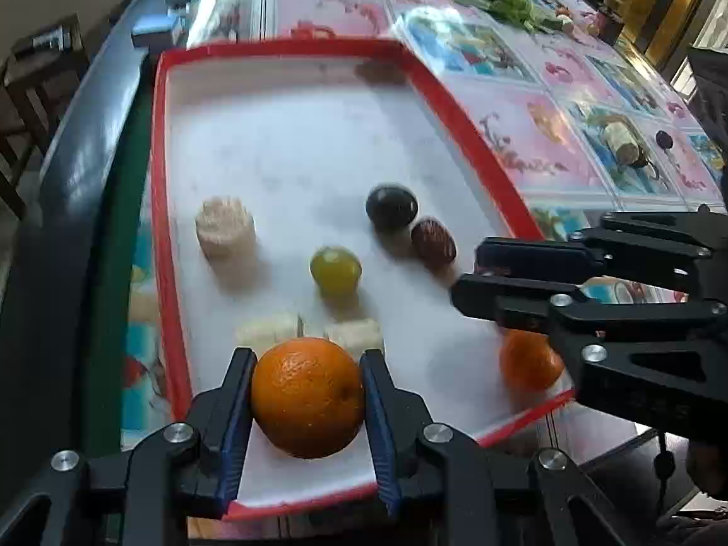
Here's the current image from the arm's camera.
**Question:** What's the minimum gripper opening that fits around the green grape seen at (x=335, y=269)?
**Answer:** 25 mm

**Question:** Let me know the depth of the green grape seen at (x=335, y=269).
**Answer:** 187 mm

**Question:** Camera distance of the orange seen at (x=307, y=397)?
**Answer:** 95 mm

